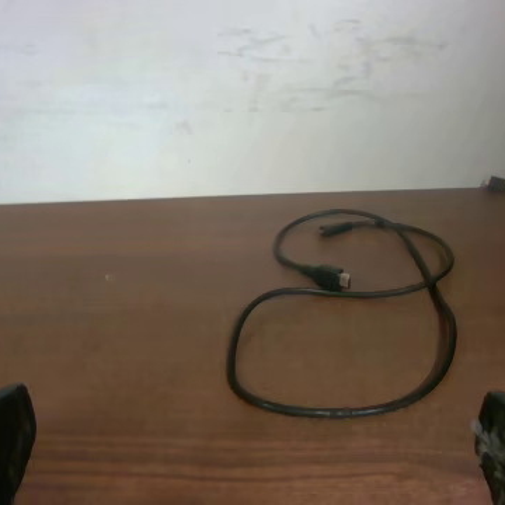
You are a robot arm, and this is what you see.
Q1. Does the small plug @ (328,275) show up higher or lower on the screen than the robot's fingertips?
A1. The small plug @ (328,275) is higher in the picture.

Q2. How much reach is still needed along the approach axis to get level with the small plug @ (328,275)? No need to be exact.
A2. 30 centimeters.

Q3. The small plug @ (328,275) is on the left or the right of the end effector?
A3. Easy: right.

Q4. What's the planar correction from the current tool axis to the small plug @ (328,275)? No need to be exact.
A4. The gripper should go 6 centimeters right and 12 centimeters down.

